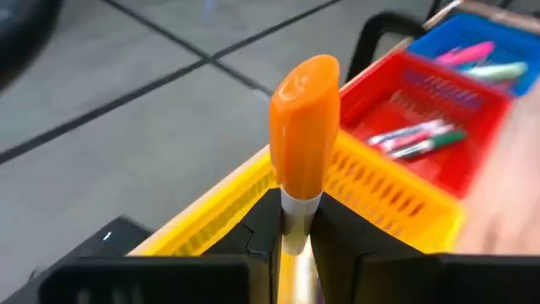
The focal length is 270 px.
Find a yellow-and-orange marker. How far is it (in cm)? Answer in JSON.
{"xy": [305, 102], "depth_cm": 6.0}
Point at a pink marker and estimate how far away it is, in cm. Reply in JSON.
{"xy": [460, 56], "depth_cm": 32.5}
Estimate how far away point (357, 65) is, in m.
0.441
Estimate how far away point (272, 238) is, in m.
0.067
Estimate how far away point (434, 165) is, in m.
0.252
